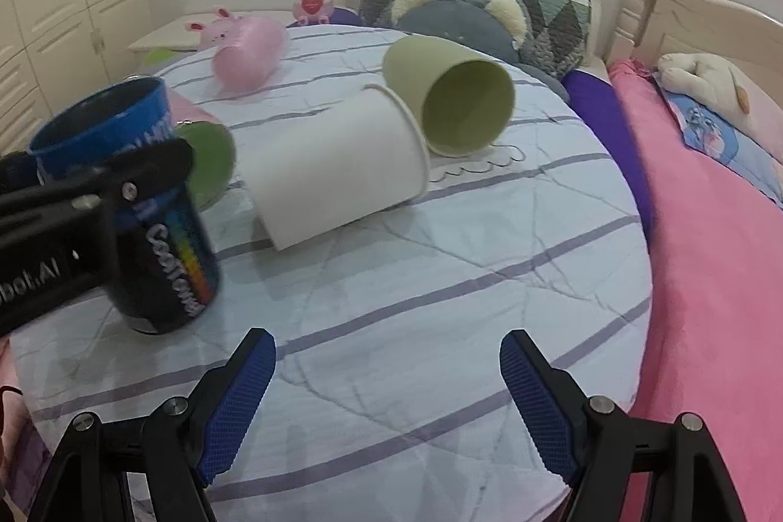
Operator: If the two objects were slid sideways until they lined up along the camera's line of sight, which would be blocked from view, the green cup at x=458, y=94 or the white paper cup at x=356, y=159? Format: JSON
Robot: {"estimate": "the green cup"}
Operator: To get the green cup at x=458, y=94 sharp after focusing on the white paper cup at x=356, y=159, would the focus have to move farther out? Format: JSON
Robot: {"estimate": "yes"}
